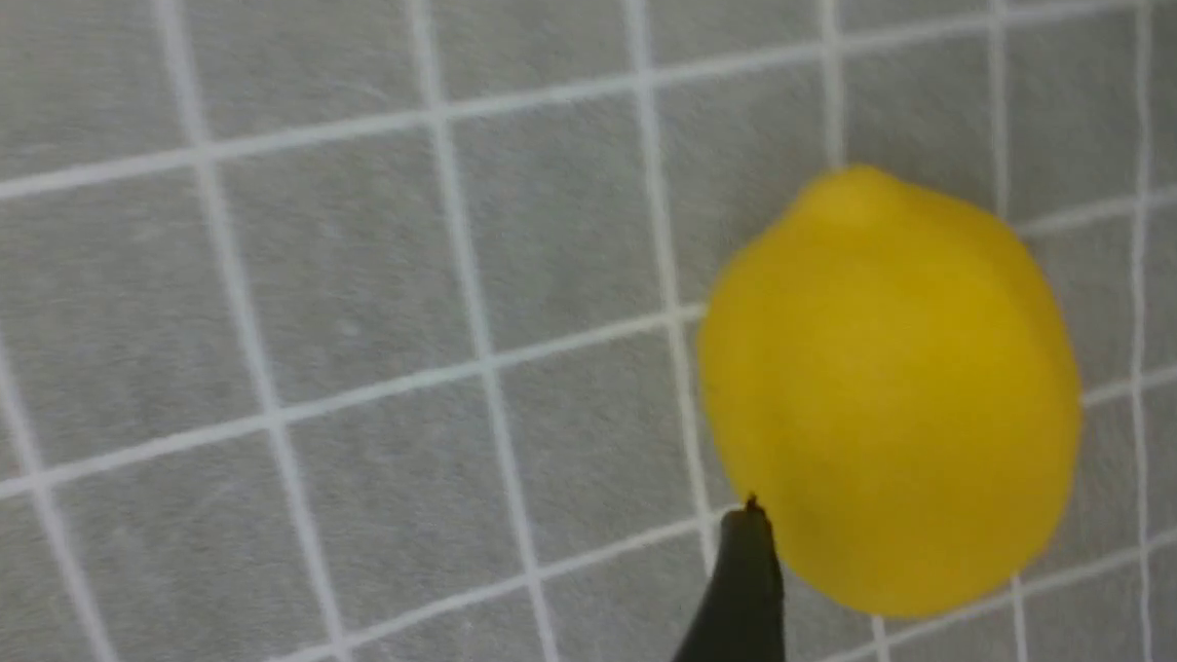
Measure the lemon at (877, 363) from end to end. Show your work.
Real span ≈ 7.6 cm
Edges: (778, 221), (1021, 570)
Apparent span = √((1021 − 778)² + (570 − 221)²) = 425 px
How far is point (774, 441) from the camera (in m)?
0.15
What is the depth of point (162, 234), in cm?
16.0
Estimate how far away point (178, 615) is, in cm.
17.4
